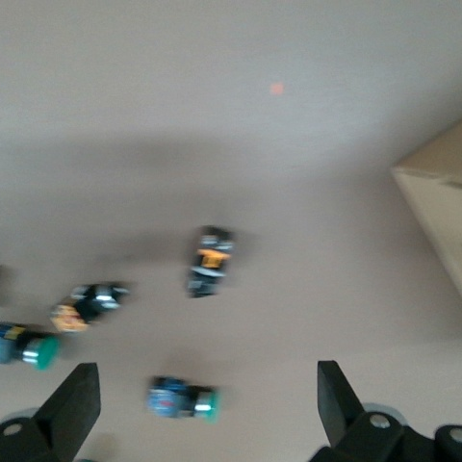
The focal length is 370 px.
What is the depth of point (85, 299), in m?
0.395
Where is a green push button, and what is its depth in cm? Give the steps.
Pixel: (183, 399)
Edge pixels: (147, 394), (218, 402)
Apparent span = √((218 - 147)² + (402 - 394)²) = 71 px
Physical span ≈ 8.2 cm
Depth = focal length · physical span / apparent span = 370 · 8.2 / 71 = 42.7 cm
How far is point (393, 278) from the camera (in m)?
0.420
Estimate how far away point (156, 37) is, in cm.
35.4
